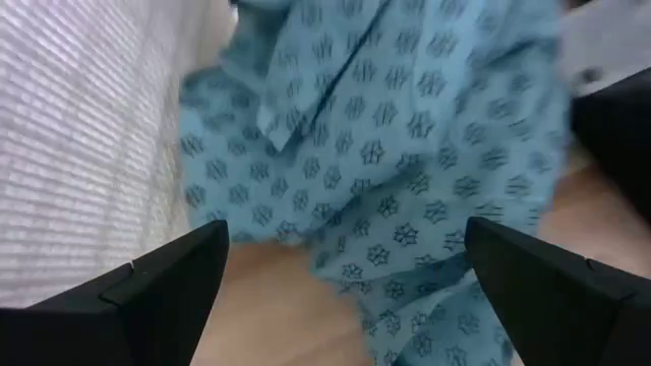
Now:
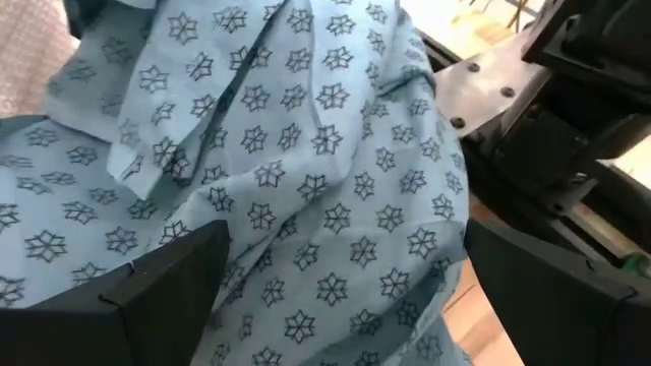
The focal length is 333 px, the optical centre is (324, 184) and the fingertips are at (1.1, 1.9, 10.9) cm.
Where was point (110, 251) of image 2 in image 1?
[251, 178]
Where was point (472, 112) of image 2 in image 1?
[620, 59]
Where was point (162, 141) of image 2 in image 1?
[292, 110]
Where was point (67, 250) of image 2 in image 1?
[227, 174]
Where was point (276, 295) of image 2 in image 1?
[363, 231]
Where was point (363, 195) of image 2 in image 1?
[445, 165]
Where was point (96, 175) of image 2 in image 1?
[248, 118]
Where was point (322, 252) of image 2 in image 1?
[402, 207]
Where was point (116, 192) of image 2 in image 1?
[259, 134]
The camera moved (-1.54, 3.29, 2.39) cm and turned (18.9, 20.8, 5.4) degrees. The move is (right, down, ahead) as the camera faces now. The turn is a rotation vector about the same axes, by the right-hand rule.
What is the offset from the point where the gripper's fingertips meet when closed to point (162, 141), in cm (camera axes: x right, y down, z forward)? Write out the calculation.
In image 1: (292, 110)
Lens distortion: small
With the camera's turn undone = (292, 110) rotated by (-18.9, -20.8, -5.4) degrees = (158, 230)
Disparity in y = 230 - 141 = 89 px
Pixels from centre = 230 - 184 = 46 px
Depth = (focal length * move down - pixels from centre * move ahead) / disparity = (333 * 3.29 - 46 * 2.39) / 89 = (1095.57 - 109.94) / 89 = 985.63 / 89 = 11.1 cm
Right of the camera = (x - centre x) * depth / focal length = (162 - 324) * 11.1 / 333 = -5.4 cm
Down from the camera = (y - centre y) * depth / focal length = (141 - 184) * 11.1 / 333 = -1.4 cm
From the fingertips = (right, down, depth) - fingertips = (-5.4, -1.4, 11.1) - (1.1, 1.9, 10.9) = (-6.5, -3.3, 0.2) cm
Would the fingertips close on that exact spot? no
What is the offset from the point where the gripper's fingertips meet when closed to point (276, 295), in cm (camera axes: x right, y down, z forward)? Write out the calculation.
In image 1: (363, 231)
Lens distortion: small
With the camera's turn undone = (363, 231) rotated by (-18.9, -20.8, -5.4) degrees = (247, 358)
Disparity in y = 358 - 295 = 63 px
Pixels from centre = 358 - 184 = 174 px
Depth = (focal length * move down - pixels from centre * move ahead) / disparity = (333 * 3.29 - 174 * 2.39) / 63 = (1095.57 - 415.86) / 63 = 679.71 / 63 = 10.8 cm
Right of the camera = (x - centre x) * depth / focal length = (276 - 324) * 10.8 / 333 = -1.6 cm
Down from the camera = (y - centre y) * depth / focal length = (295 - 184) * 10.8 / 333 = 3.6 cm
From the fingertips = (right, down, depth) - fingertips = (-1.6, 3.6, 10.8) - (1.1, 1.9, 10.9) = (-2.7, 1.7, -0.1) cm
Would the fingertips close on that exact spot? maybe
